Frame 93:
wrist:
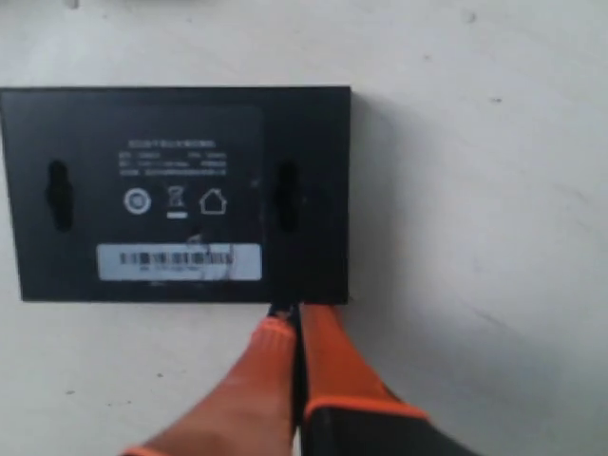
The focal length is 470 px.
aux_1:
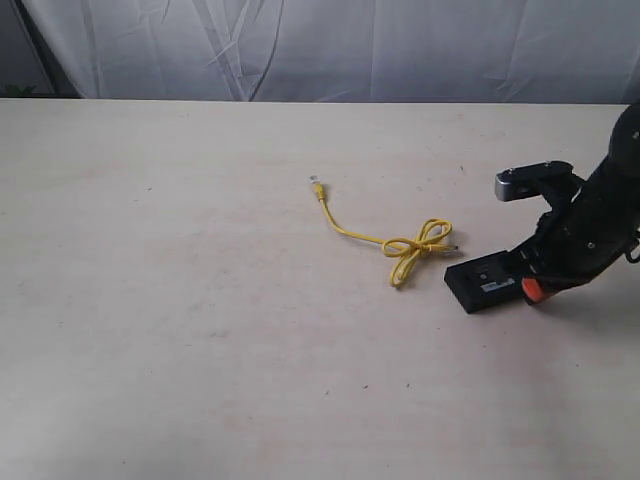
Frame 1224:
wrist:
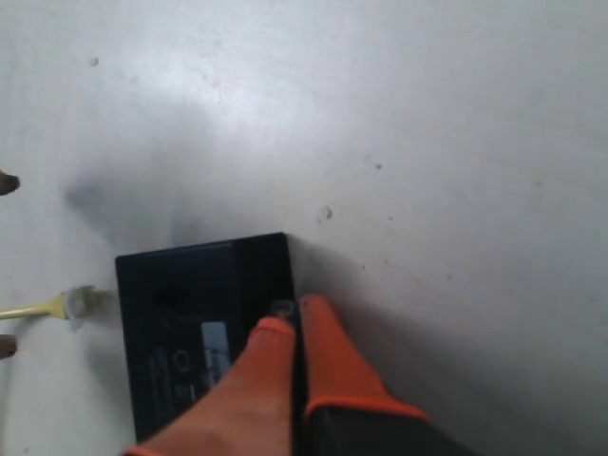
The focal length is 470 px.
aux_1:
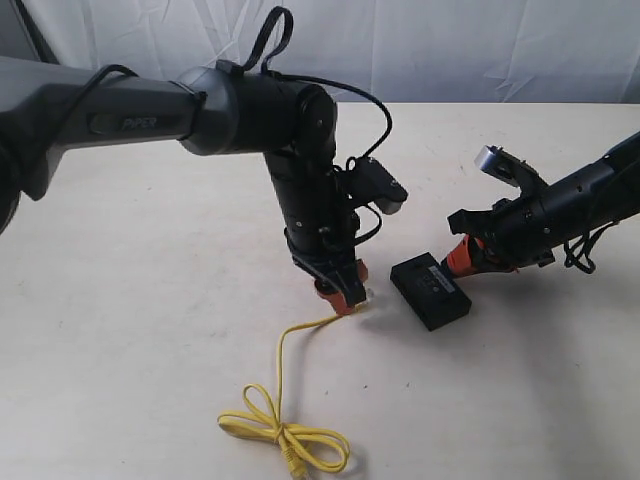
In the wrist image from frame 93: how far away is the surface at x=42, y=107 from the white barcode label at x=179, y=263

4.7 centimetres or so.

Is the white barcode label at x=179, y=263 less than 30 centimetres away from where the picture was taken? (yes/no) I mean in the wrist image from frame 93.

yes

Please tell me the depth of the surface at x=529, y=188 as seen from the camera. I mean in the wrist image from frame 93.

Around 12.6 centimetres.

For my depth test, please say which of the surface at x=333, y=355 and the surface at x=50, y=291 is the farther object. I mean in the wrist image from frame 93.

The surface at x=50, y=291, by depth.

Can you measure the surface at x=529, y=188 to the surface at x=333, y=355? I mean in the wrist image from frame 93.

I get 7.4 centimetres.

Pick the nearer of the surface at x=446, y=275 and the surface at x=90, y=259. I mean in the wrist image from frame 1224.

The surface at x=446, y=275 is the nearer one.

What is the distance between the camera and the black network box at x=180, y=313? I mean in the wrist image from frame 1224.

It's 12.7 centimetres away.

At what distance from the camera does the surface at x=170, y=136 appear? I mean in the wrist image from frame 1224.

The depth is 16.8 centimetres.

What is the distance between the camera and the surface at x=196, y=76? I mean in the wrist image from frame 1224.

Around 15.9 centimetres.

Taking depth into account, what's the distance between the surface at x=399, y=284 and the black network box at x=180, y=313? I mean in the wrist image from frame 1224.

Around 5.9 centimetres.

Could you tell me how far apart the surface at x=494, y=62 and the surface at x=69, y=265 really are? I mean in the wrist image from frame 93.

roughly 11.8 centimetres

